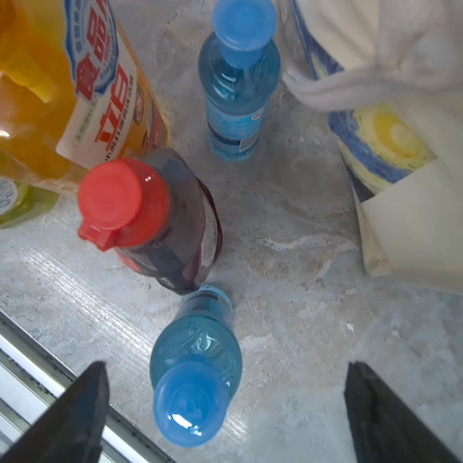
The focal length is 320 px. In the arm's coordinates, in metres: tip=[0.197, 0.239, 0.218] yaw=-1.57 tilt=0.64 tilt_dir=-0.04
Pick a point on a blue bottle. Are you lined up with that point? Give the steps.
Blue bottle: pixel (195, 348)
Spot straight below the gripper: (231, 326)
Gap right in the image ≈ -0.018 m
Gap up in the image ≈ -0.007 m
Image right, in the arm's axes = (cos(yaw), sin(yaw)) = (cos(-1.57), sin(-1.57)) = (0.001, -1.000)
Image up, in the arm's axes = (-sin(yaw), cos(yaw)) = (1.000, 0.001)
Move = gap right × image right + gap up × image up = -0.018 × (0.001, -1.000) + (-0.007) × (1.000, 0.001) = (-0.007, 0.018) m
Goal = tip + move = (0.197, 0.239) + (-0.007, 0.018) = (0.190, 0.257) m
Length of the move = √((-0.007)² + 0.018²) = 0.019 m
Lined up (within 0.02 m)? 0.019 < 0.02, so yes
